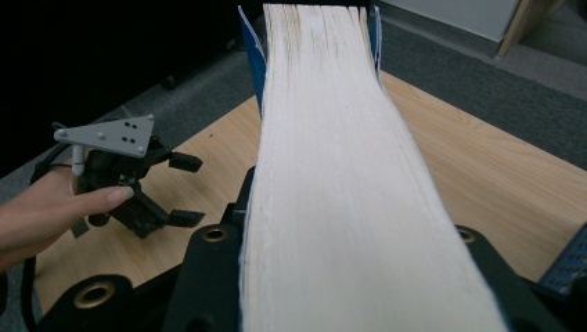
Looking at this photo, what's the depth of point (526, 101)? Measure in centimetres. 117.2
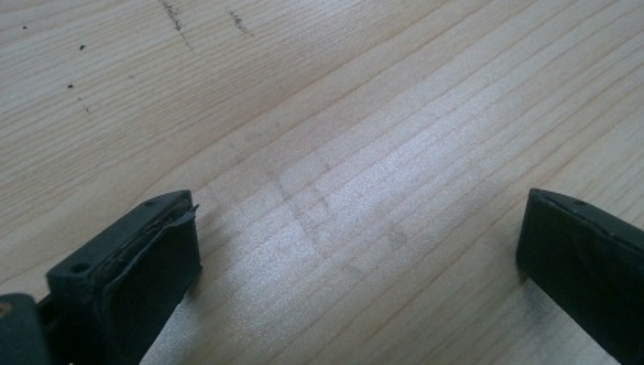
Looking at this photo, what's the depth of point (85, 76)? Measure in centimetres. 12.2
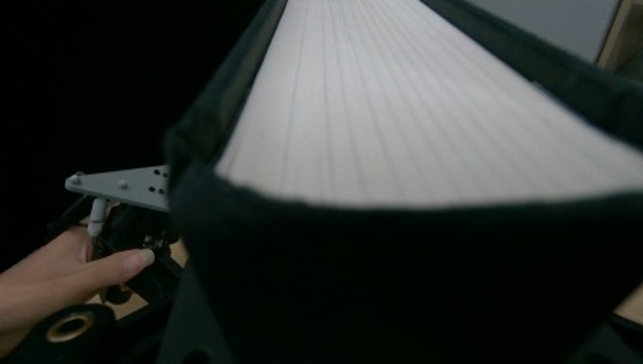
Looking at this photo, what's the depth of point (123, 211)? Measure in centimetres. 25.9
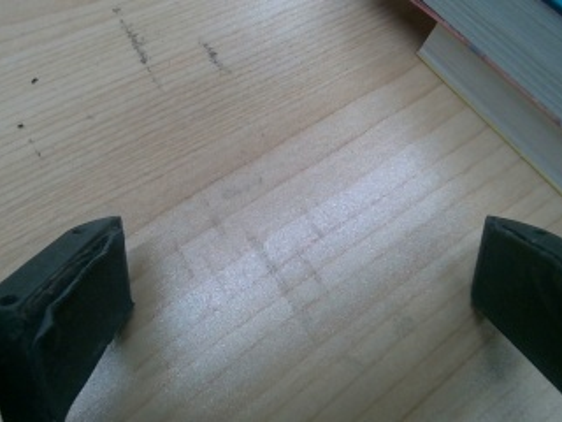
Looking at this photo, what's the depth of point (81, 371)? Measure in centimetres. 6.6
